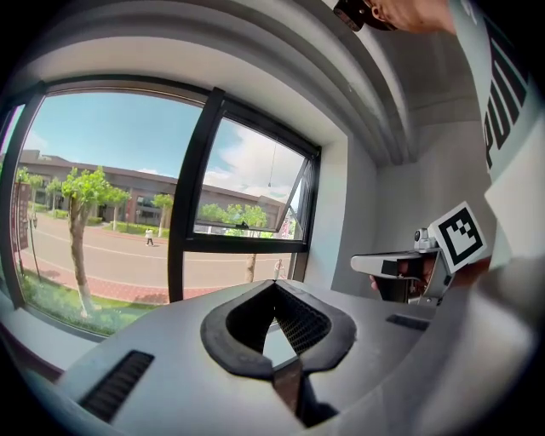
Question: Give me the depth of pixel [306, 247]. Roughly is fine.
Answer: Approx. 102 cm.

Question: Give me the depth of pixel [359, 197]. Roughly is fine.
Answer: Approx. 98 cm.

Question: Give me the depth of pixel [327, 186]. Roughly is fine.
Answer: Approx. 95 cm.

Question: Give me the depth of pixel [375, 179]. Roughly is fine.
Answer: Approx. 136 cm.

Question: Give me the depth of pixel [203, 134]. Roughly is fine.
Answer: Approx. 54 cm.

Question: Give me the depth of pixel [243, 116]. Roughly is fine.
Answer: Approx. 66 cm.

